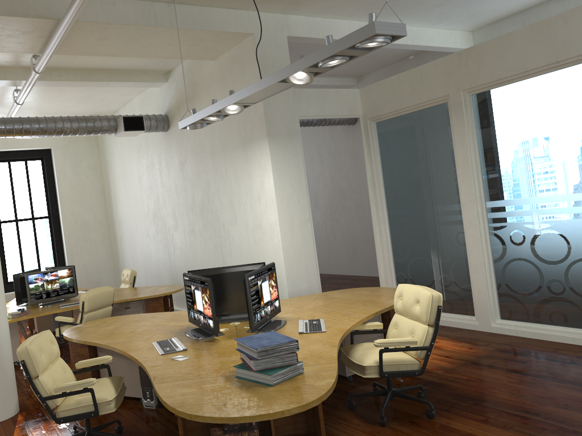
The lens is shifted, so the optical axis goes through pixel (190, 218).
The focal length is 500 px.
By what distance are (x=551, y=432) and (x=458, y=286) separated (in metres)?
3.11

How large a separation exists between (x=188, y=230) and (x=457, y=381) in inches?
200

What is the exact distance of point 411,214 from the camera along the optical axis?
22.9 feet

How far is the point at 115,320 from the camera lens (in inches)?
236

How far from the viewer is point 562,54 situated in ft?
16.8

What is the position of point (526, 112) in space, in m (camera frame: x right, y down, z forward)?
(3.69, -1.16, 5.54)

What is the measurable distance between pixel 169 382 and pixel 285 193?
3842 millimetres

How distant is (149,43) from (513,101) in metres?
4.33

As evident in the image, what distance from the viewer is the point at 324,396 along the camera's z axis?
288cm

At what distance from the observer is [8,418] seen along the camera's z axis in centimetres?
525

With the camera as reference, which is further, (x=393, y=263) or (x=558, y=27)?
(x=393, y=263)

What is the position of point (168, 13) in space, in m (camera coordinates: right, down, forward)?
(-0.26, -2.46, 6.06)

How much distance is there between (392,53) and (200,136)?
429cm

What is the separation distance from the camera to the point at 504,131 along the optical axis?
18.9 feet

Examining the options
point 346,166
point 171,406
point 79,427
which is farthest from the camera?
point 346,166

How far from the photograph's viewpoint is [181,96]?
8.60m

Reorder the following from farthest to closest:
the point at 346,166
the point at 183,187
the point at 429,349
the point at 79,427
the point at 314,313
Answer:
the point at 346,166 > the point at 183,187 > the point at 314,313 > the point at 79,427 > the point at 429,349

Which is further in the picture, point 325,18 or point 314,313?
point 325,18

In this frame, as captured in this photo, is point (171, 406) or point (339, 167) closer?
point (171, 406)

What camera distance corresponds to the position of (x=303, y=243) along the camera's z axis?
22.3 feet

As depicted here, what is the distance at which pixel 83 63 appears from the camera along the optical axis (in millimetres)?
7871

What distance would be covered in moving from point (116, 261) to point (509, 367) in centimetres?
913

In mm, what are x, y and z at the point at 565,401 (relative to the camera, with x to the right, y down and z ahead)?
(2999, 1466, 4031)
